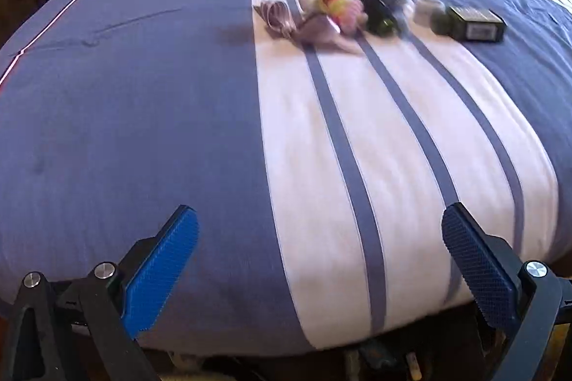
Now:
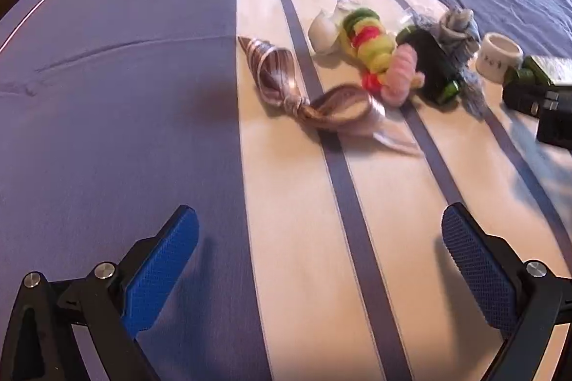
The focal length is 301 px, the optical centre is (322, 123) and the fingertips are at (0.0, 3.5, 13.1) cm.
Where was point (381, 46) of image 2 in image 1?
[341, 2]
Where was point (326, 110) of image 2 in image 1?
[306, 30]
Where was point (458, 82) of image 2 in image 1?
[391, 20]
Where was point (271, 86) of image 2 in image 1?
[275, 24]
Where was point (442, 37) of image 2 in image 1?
out of view
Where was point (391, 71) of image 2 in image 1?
[346, 12]
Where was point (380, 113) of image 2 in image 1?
[336, 30]
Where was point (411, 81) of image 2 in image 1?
[358, 17]
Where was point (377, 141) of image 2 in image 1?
[337, 46]
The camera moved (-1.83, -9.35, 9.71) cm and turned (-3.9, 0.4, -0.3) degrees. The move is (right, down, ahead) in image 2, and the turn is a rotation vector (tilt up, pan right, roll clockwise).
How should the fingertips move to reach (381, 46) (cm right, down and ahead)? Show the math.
Same point in image 1: (341, 2)
Lens distortion: too large to triangulate
Depth by eye ≈ 17.6 cm
Right of the camera ≈ 3.6 cm
Down from the camera ≈ -4.6 cm
From the fingertips = (right, down, depth) - fingertips = (3.6, -4.6, 17.6) - (0.0, 3.5, 13.1) = (3.6, -8.1, 4.5) cm
Between the fingers? no
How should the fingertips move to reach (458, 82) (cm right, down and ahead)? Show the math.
Same point in image 1: (391, 20)
Lens distortion: too large to triangulate
Depth by eye ≈ 17.0 cm
Right of the camera ≈ 8.3 cm
Down from the camera ≈ -2.5 cm
From the fingertips = (right, down, depth) - fingertips = (8.3, -2.5, 17.0) - (0.0, 3.5, 13.1) = (8.3, -6.0, 3.9) cm
Between the fingers? no
